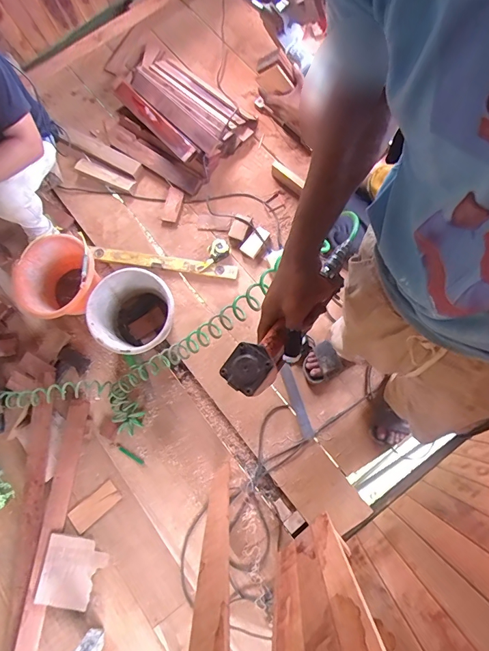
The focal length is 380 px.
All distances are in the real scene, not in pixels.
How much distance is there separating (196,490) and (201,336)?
0.566 metres

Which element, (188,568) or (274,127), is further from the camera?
(274,127)

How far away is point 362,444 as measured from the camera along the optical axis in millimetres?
1270

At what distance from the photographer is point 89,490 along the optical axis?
1.267 meters

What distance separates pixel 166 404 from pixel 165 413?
33mm

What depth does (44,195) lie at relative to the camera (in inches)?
54.44

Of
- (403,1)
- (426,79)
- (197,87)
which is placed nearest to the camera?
(403,1)

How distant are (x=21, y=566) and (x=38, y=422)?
430 millimetres

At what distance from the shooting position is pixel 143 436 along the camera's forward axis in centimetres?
130.2

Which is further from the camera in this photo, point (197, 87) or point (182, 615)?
point (197, 87)

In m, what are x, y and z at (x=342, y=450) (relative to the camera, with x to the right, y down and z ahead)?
(0.326, 0.417, 1.267)

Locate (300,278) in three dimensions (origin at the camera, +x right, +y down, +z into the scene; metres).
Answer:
(0.070, -0.060, 0.481)

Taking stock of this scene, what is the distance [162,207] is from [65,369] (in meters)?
0.692

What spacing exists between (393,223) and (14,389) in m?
1.314

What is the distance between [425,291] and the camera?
39.3cm

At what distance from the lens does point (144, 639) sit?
1170mm

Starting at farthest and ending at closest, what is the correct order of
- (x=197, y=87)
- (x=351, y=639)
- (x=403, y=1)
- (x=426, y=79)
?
(x=197, y=87)
(x=351, y=639)
(x=426, y=79)
(x=403, y=1)

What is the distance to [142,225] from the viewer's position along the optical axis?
56.28 inches

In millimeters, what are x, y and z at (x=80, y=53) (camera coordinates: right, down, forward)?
(-594, -985, 1378)

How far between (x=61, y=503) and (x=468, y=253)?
1367 millimetres

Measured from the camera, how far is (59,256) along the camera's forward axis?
1.286 m

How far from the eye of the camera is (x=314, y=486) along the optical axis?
4.126 ft

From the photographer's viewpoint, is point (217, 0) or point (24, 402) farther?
point (217, 0)
